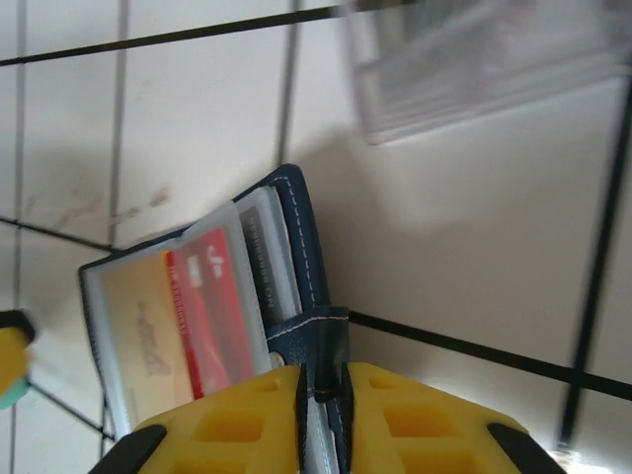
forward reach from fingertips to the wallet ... 1.1 cm
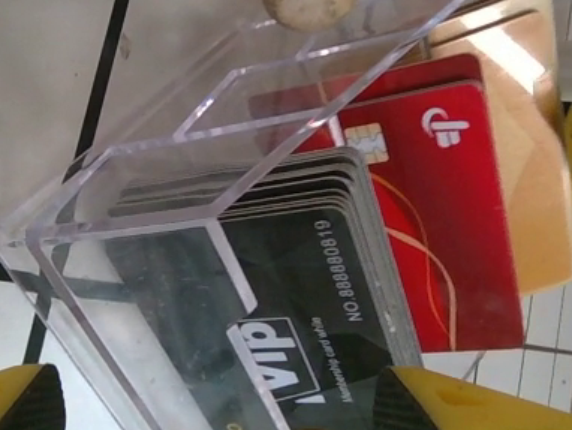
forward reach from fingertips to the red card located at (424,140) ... 5.7 cm
